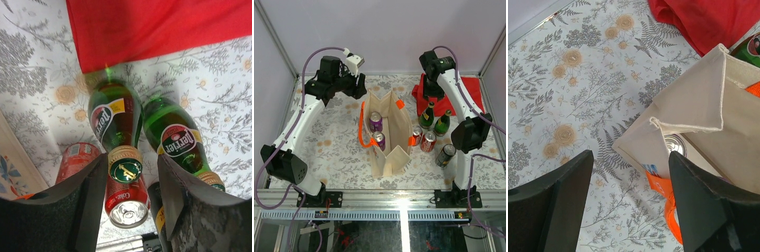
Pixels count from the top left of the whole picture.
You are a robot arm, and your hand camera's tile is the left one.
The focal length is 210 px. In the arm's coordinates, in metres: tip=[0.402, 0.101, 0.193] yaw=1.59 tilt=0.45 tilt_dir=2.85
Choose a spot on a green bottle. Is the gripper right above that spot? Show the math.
Green bottle: pixel (116, 118)
Where the gripper would land: (130, 146)
Error right in the picture ≈ -0.008 m
Error up in the picture ≈ 0.004 m
Picture right, in the arm's axes = (cos(yaw), sin(yaw)) = (cos(1.59), sin(1.59)) = (-0.019, 1.000)
Picture up, in the arm's axes = (-sin(yaw), cos(yaw)) = (-1.000, -0.019)
Move = error right × picture right + error up × picture up = -0.008 × (-0.019, 1.000) + 0.004 × (-1.000, -0.019) = (-0.004, -0.008) m
Goal = tip + move = (0.402, 0.101) + (-0.004, -0.008) = (0.398, 0.093) m
Length of the move = √((-0.004)² + (-0.008)²) = 0.009 m
Lined up (within 0.02 m)? 0.009 < 0.02, so yes
